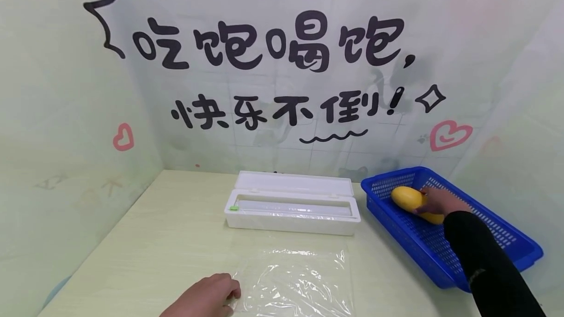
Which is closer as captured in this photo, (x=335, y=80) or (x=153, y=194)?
(x=335, y=80)

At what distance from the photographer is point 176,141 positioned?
0.70 metres

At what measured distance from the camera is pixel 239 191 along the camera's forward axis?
0.62 m

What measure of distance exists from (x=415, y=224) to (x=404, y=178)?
156 millimetres

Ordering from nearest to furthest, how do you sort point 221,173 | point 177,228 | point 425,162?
point 177,228, point 425,162, point 221,173

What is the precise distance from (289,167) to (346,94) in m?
0.32

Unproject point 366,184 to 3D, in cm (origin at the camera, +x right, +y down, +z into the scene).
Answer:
(24.1, 8.1, 62.0)

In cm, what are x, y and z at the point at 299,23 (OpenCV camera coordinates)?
(3.9, -32.5, 48.0)

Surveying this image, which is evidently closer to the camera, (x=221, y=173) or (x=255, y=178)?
(x=255, y=178)

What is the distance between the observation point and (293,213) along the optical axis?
56.1cm

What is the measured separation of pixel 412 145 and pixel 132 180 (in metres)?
0.83

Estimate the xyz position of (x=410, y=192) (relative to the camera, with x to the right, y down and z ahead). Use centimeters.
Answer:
(38.2, 11.2, 63.4)

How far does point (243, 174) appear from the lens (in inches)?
26.42

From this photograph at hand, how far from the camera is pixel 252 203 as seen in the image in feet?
1.91

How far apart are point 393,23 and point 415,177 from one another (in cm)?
48.9

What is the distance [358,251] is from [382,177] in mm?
247

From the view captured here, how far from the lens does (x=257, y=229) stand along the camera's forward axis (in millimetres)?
559

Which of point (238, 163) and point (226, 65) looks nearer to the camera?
point (226, 65)

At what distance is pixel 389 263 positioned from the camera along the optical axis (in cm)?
52.0

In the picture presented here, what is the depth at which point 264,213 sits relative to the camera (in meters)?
0.56

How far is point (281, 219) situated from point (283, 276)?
0.451ft

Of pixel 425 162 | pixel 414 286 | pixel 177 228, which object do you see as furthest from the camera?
pixel 425 162

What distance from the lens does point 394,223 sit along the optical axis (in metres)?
0.52
